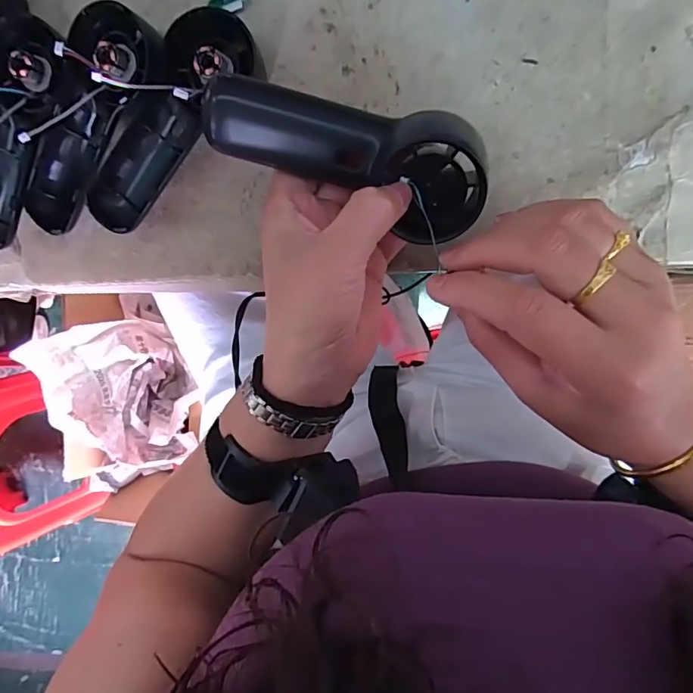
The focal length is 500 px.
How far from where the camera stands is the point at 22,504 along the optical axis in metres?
1.21

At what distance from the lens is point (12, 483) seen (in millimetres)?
1249

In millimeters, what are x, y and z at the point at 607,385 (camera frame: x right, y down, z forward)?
(100, 15, 190)

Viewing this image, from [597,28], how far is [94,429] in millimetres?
773

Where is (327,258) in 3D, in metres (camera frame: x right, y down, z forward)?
(-0.009, -0.043, 0.240)

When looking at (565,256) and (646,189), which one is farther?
(646,189)

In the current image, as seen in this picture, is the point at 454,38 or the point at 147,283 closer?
the point at 454,38

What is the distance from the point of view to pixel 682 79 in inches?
11.79

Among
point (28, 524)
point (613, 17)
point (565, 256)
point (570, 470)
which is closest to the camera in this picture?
point (565, 256)

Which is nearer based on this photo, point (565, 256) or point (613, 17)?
point (565, 256)

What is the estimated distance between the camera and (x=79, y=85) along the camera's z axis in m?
0.33

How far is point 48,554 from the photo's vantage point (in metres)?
1.22

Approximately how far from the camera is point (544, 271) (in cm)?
20.0

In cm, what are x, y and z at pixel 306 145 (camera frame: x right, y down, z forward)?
(-2.0, -10.3, 25.5)

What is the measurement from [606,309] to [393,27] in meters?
0.24

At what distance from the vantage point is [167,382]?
2.893 ft

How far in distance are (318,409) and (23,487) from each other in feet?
4.28

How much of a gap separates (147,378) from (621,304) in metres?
0.81

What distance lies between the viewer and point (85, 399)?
2.564ft

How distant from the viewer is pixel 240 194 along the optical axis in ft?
1.12

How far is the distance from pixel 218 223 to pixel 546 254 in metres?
0.23

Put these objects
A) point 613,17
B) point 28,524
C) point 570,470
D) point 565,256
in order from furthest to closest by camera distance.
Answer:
point 28,524, point 570,470, point 613,17, point 565,256

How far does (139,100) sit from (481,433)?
334 millimetres
